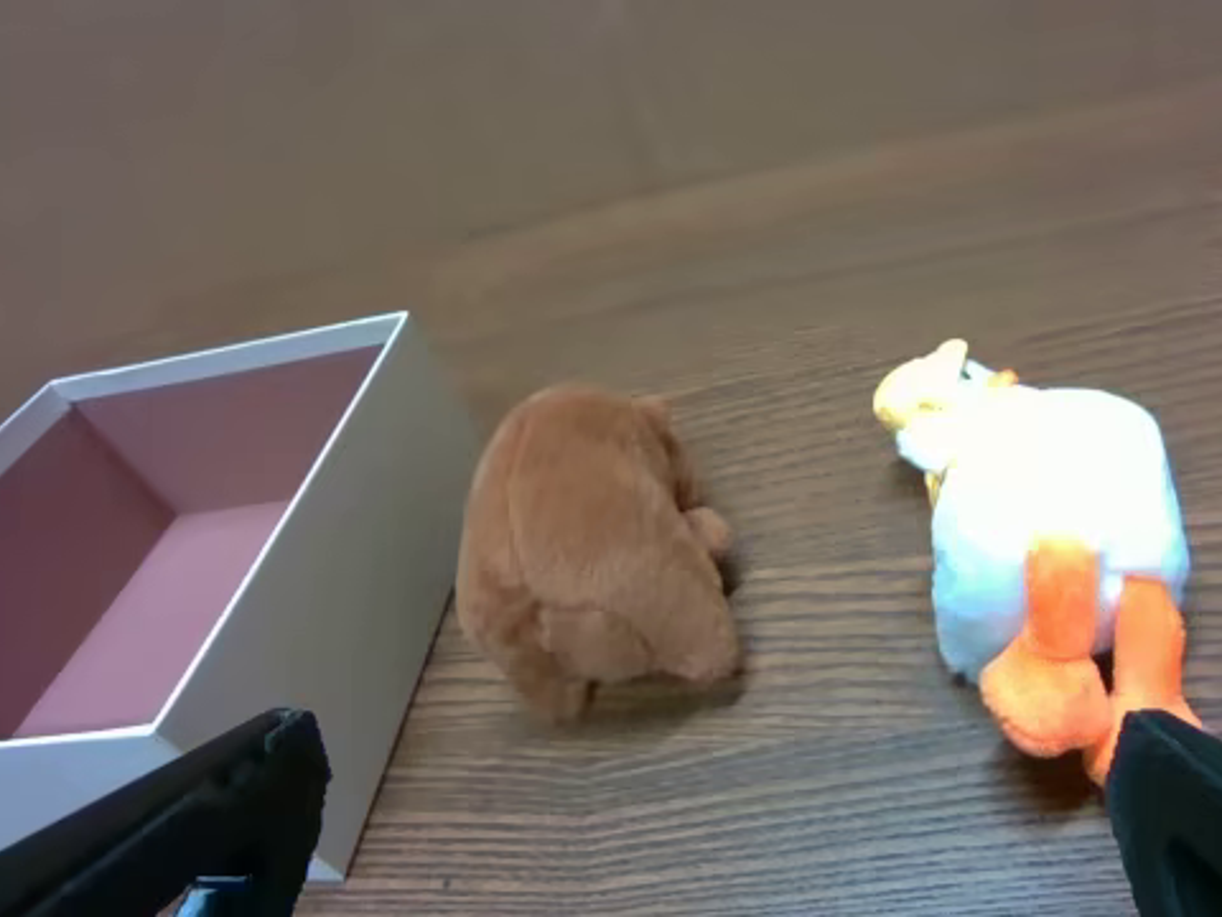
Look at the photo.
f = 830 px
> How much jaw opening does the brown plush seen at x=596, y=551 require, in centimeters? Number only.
9.8
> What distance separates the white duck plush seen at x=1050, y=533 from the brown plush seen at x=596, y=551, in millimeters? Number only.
126
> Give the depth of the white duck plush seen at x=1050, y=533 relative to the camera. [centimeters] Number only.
21.3
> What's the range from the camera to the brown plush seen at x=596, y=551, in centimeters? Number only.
24.7
